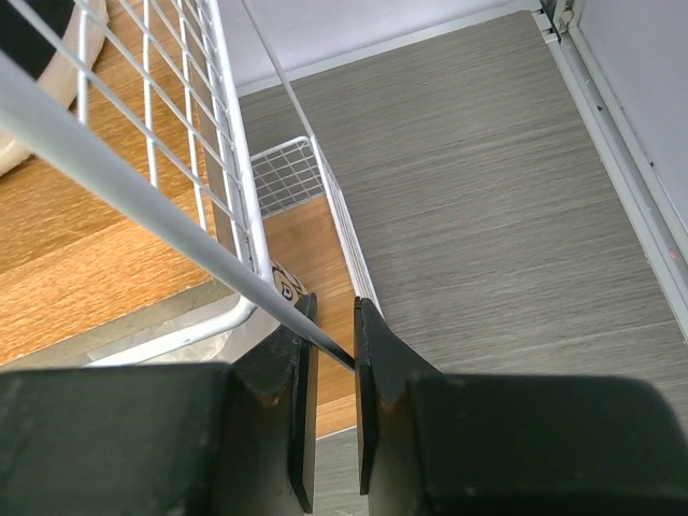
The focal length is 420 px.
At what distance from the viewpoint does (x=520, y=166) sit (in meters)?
0.35

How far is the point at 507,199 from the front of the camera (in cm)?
33.7

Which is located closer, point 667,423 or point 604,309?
point 667,423

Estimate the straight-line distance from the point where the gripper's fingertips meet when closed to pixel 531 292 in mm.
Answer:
208

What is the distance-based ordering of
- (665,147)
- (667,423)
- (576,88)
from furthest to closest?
1. (576,88)
2. (665,147)
3. (667,423)

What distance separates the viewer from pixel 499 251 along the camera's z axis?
12.72 inches

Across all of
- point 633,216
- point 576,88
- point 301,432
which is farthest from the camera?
point 576,88

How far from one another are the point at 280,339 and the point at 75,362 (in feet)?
0.30

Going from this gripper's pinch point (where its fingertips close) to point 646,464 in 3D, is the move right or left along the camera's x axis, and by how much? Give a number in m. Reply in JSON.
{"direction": "right", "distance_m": 0.024}

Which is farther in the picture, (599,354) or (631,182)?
(631,182)

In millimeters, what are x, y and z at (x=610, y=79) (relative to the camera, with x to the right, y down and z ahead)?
(254, -171, 399)

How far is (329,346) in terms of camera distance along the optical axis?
110mm

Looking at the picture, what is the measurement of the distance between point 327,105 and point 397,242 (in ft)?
0.57

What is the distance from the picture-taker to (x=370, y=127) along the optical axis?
1.321ft

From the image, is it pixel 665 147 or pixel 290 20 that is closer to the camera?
pixel 665 147

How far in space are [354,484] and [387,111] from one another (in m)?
0.32

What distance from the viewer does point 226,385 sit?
3.9cm

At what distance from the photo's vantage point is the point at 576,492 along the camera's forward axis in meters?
0.03

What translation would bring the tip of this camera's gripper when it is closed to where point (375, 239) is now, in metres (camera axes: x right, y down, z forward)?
(0.028, -0.033, 0.205)

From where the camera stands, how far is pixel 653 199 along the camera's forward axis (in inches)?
13.94

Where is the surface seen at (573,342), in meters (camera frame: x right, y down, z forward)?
(0.156, 0.058, 0.285)

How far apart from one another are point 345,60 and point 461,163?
184 mm

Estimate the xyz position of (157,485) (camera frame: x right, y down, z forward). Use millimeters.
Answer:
(-13, 16, 30)

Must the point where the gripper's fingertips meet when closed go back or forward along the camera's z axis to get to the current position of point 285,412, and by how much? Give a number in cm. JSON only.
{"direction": "back", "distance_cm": 8.9}

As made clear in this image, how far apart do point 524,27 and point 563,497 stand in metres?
0.47

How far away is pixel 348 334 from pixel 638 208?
0.24 meters

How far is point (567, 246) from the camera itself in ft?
1.02
